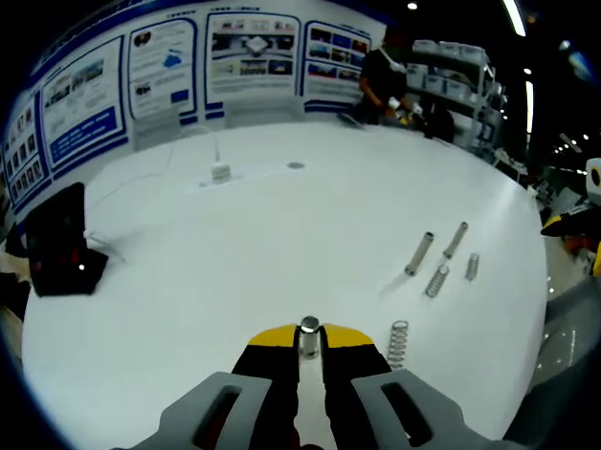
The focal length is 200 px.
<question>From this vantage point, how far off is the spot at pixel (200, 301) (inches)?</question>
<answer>About 6.9 in</answer>
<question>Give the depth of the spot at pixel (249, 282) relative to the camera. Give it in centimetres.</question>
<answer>About 20.0 cm</answer>
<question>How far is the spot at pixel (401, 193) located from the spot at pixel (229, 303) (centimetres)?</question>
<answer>About 36.9 cm</answer>
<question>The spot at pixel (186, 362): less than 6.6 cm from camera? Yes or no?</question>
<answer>No</answer>
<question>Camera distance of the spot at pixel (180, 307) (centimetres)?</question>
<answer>About 16.6 cm</answer>
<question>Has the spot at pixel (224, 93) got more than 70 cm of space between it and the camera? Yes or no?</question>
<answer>Yes</answer>
